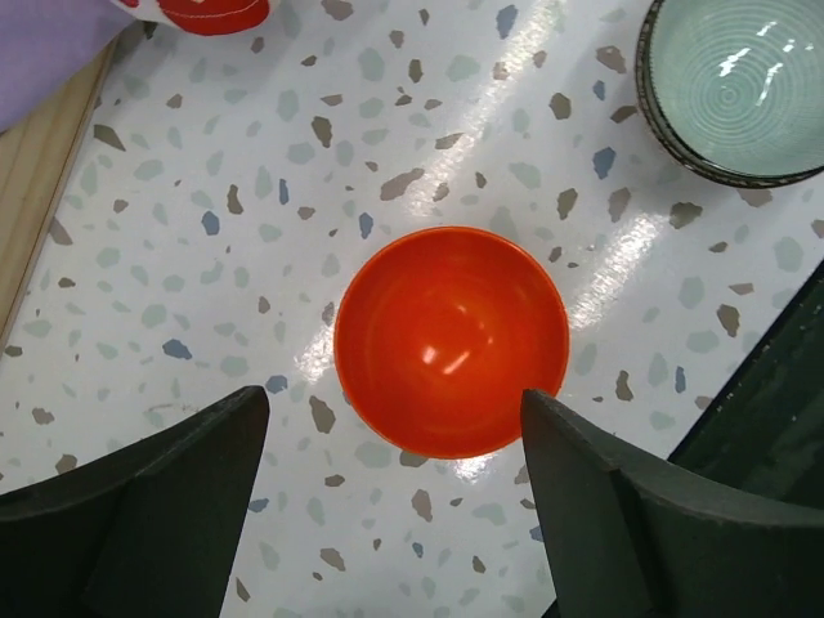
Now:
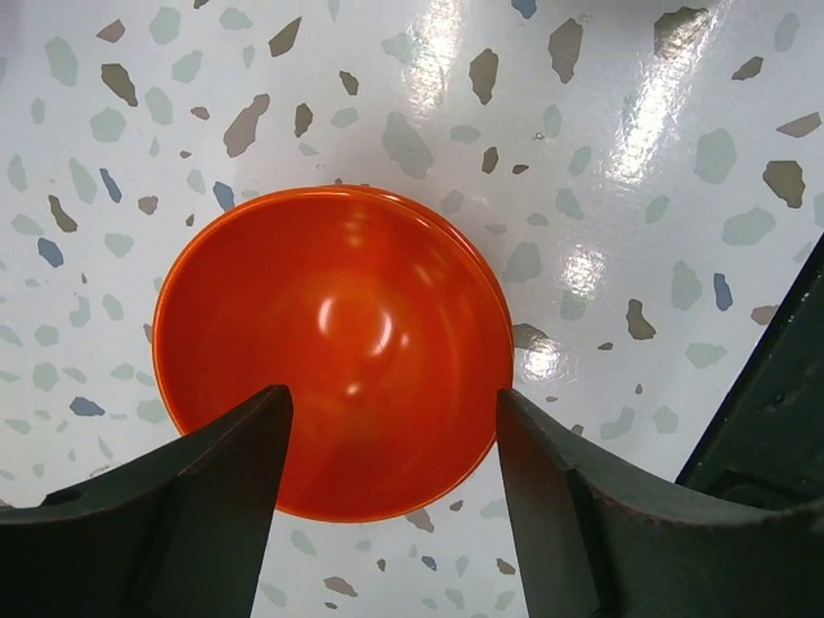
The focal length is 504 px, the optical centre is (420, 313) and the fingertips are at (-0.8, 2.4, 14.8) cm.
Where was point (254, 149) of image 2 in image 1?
[400, 200]
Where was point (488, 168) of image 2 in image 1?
[553, 259]
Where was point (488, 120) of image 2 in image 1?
[561, 230]
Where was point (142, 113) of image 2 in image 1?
[329, 154]
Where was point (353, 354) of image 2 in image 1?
[454, 342]
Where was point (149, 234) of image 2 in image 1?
[296, 233]
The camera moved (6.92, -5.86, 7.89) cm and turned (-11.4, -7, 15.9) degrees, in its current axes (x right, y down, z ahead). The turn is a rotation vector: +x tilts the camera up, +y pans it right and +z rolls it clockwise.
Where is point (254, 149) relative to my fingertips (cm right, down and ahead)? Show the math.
Same point in image 1: (400, 200)
Lens distortion: small
Corrected for the turn = (400, 200) rotated by (11.4, 7, -15.9) degrees = (415, 92)
Parallax in x = 415 - 254 = 161 px
Pixels from centre = 415 - 420 = -5 px
Depth = (focal length * move right - pixels from centre * move ahead) / parallax = (504 * 6.92 - (-5) * 7.89) / 161 = (3487.68 - (-39.45)) / 161 = 3527.13 / 161 = 21.9 cm
Right of the camera = (x - centre x) * depth / focal length = (254 - 420) * 21.9 / 504 = -7.2 cm
Down from the camera = (y - centre y) * depth / focal length = (149 - 313) * 21.9 / 504 = -7.1 cm
From the fingertips = (right, down, depth) - fingertips = (-7.2, -7.1, 21.9) - (-0.8, 2.4, 14.8) = (-6.4, -9.5, 7.1) cm
Would closing now pinch that exact spot? no
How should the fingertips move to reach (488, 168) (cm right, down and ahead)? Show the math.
Same point in image 1: (553, 259)
Lens distortion: small
Corrected for the turn = (553, 259) rotated by (11.4, 7, -15.9) degrees = (593, 103)
Parallax in x = 593 - 488 = 105 px
Pixels from centre = 593 - 420 = 173 px
Depth = (focal length * move right - pixels from centre * move ahead) / parallax = (504 * 6.92 - 173 * 7.89) / 105 = (3487.68 - 1364.97) / 105 = 2122.71 / 105 = 20.2 cm
Right of the camera = (x - centre x) * depth / focal length = (488 - 420) * 20.2 / 504 = 2.7 cm
Down from the camera = (y - centre y) * depth / focal length = (168 - 313) * 20.2 / 504 = -5.8 cm
From the fingertips = (right, down, depth) - fingertips = (2.7, -5.8, 20.2) - (-0.8, 2.4, 14.8) = (3.5, -8.2, 5.4) cm
Would closing now pinch that exact spot? no
